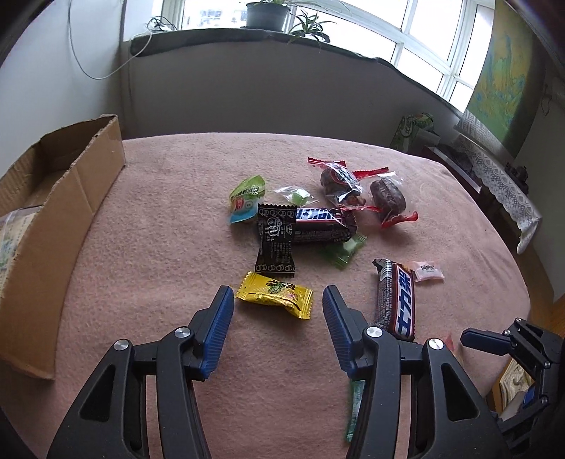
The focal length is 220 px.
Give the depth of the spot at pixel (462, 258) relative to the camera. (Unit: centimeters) 19.7 centimeters.
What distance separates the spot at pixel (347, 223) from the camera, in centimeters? 17.0 centimeters.
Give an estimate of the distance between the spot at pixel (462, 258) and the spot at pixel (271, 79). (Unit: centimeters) 69.3 centimeters.
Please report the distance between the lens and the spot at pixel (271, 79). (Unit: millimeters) 568 millimeters.
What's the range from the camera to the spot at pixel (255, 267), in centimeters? 15.1 centimeters.
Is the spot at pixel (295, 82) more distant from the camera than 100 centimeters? No.
